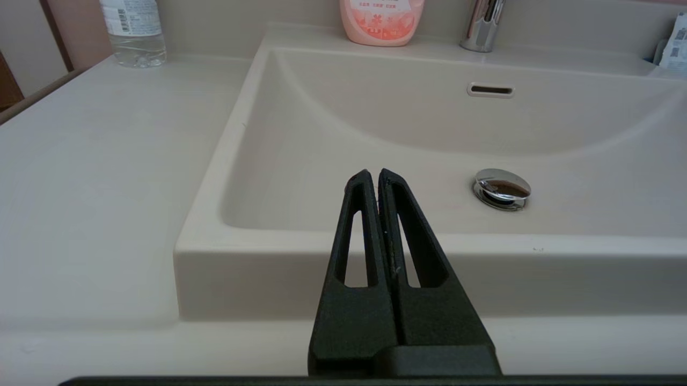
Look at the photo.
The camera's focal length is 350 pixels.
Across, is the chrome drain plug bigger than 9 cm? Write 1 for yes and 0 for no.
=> 0
